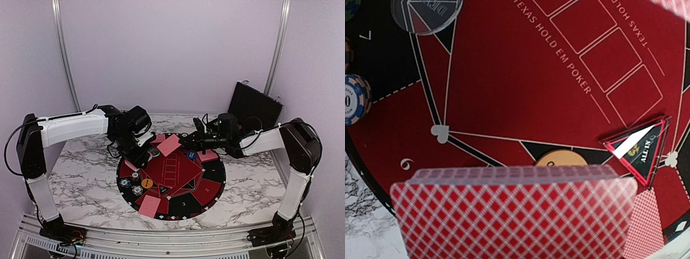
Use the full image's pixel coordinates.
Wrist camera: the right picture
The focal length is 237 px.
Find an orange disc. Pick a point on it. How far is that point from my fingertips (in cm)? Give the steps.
Where the fingertips would meet: at (516, 249), depth ≈ 9.3 cm
Orange disc: at (562, 158), depth ≈ 18.3 cm
Ahead = object depth − fingertip depth = 18.3 − 9.3 = 9.0 cm
Right of the fingertips ≈ 3.7 cm
Down from the fingertips ≈ -2.7 cm
Total distance = √(ahead² + right² + down²) = √(9.0² + 3.7² + (-2.7)²) = 10.1 cm
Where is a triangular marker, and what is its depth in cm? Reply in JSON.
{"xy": [639, 150], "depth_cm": 18.1}
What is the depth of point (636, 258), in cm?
20.6
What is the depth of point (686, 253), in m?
0.21
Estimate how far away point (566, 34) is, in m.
0.17
